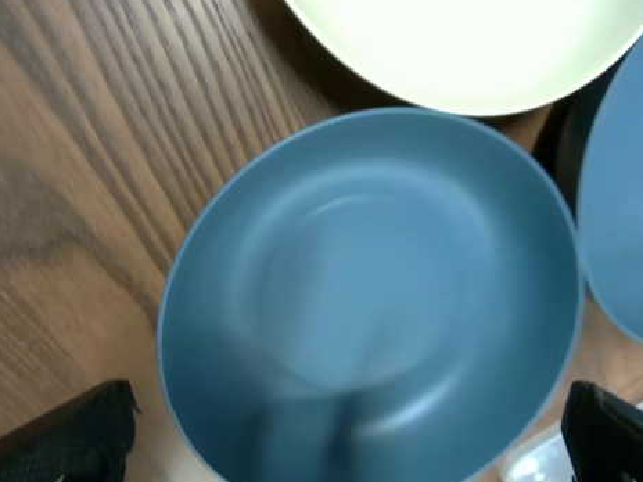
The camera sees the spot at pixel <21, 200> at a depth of 205 mm.
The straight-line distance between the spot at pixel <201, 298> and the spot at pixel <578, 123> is 200 mm.
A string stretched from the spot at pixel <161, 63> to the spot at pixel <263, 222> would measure 83 mm.
